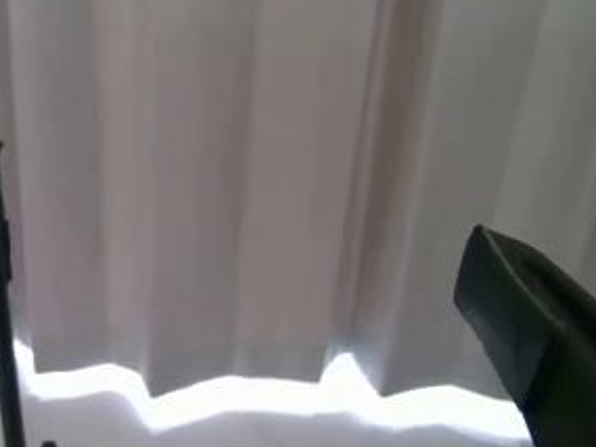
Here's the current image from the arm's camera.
Prompt: Give the depth of the point at 136,354 relative to the camera.
(A) 4.337 metres (B) 8.468 metres (C) 1.137 metres (D) 2.221 metres
Response: C

Prompt: Find the real distance, not the image one, between the point at 505,209 and the point at 540,26.
(A) 0.269 metres (B) 0.158 metres
Response: A

Prompt: What's the camera depth reading for the point at 505,209?
(A) 1.127 metres (B) 0.615 metres
Response: A

